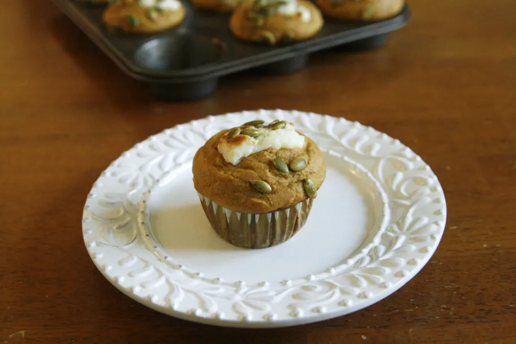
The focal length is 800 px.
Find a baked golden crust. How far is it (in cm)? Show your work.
Position in the image: (252, 169)
Endpoints: (193, 178), (325, 175)
Apparent size = sqrt((325 - 193)^2 + (178 - 175)^2) = 132 px
True size ≈ 7.3 cm
Distance from the camera = focal length * true size / apparent size = 800 * 7.3 / 132 = 44.2 cm
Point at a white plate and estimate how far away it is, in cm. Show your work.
Position in the image: (289, 275)
Endpoints: (85, 239), (444, 220)
Apparent size = sqrt((444 - 85)^2 + (239 - 220)^2) = 360 px
True size ≈ 20.6 cm
Distance from the camera = focal length * true size / apparent size = 800 * 20.6 / 360 = 45.8 cm
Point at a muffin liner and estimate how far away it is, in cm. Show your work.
Position in the image: (256, 224)
Endpoints: (209, 222), (303, 224)
Apparent size = sqrt((303 - 209)^2 + (224 - 222)^2) = 94 px
True size ≈ 5.4 cm
Distance from the camera = focal length * true size / apparent size = 800 * 5.4 / 94 = 46.0 cm
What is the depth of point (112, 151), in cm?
57.0
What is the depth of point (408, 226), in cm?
45.0
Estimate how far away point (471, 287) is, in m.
0.442
